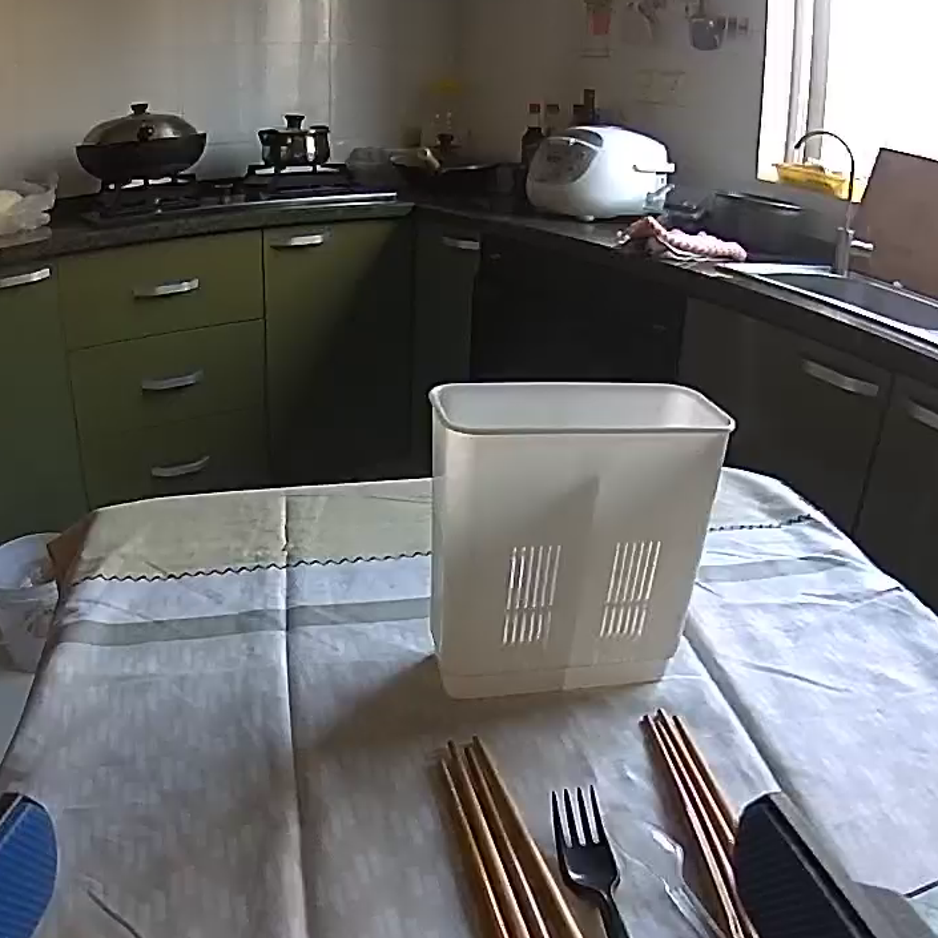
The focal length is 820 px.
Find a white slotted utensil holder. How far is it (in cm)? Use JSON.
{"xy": [579, 538], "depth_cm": 39.2}
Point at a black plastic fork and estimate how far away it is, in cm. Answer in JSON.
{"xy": [619, 930], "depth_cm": 31.0}
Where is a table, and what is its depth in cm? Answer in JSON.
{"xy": [200, 771], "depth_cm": 39.5}
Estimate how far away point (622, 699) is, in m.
0.44
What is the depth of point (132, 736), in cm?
41.5
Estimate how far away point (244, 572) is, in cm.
55.3
